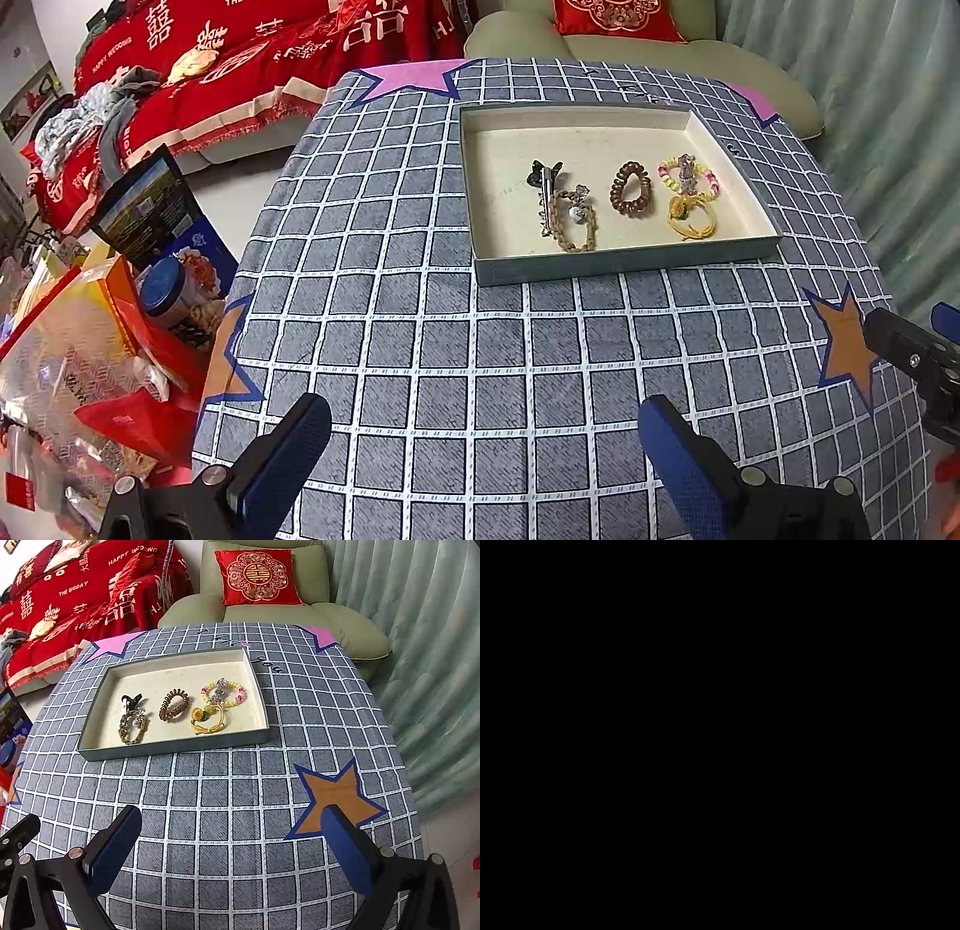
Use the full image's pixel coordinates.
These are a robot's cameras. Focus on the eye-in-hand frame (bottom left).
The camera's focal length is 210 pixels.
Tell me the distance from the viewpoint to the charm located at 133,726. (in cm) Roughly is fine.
Close to 32 cm.
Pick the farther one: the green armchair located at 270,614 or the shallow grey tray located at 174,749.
The green armchair, it's more distant.
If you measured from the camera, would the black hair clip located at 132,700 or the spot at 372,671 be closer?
The black hair clip located at 132,700.
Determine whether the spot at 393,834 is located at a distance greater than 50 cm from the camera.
No.
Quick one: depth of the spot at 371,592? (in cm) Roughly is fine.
Roughly 75 cm from the viewpoint.
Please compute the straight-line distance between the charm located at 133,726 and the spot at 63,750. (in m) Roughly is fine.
I get 0.16 m.
